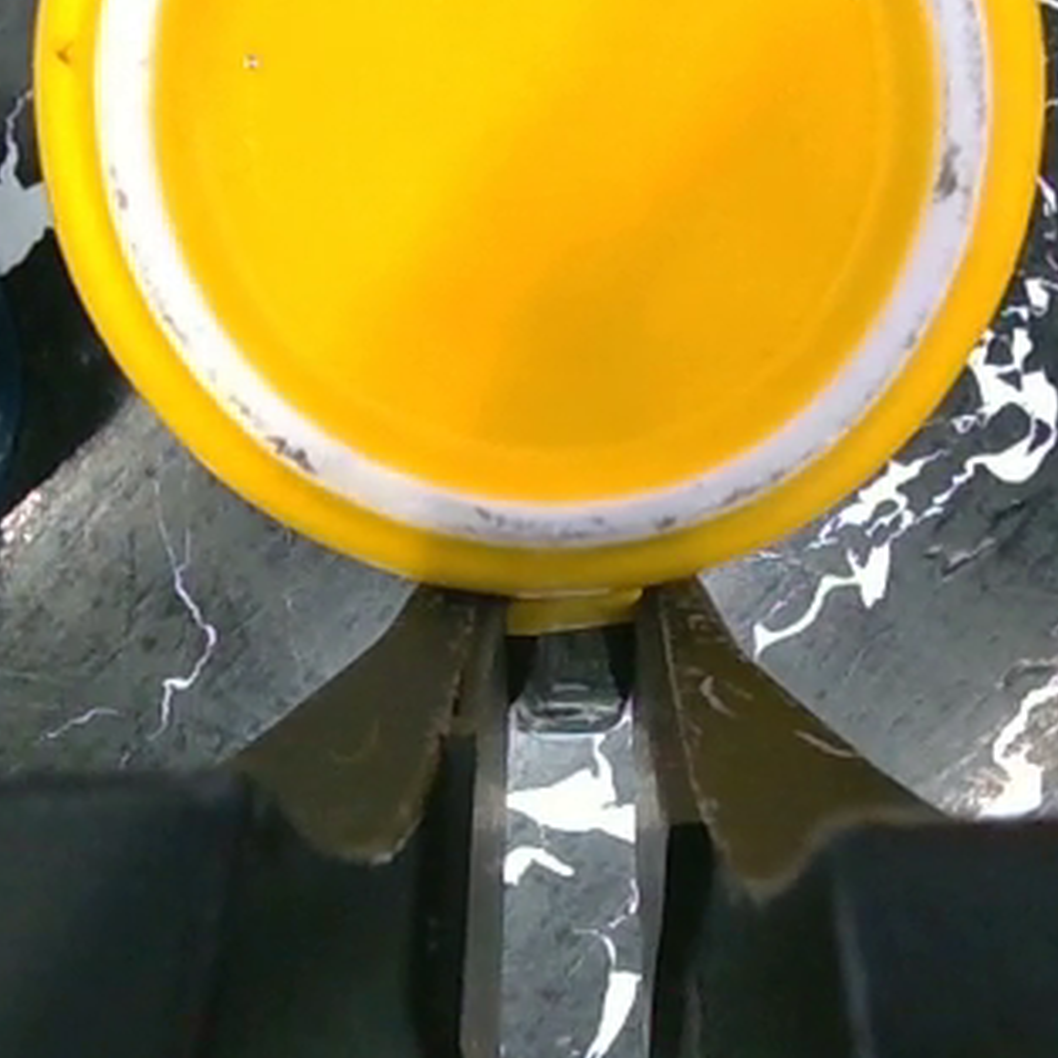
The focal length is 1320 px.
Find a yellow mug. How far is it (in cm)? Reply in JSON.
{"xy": [545, 55], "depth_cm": 10.5}
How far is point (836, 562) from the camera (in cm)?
20.3
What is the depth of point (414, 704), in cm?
9.4
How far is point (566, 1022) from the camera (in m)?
0.22
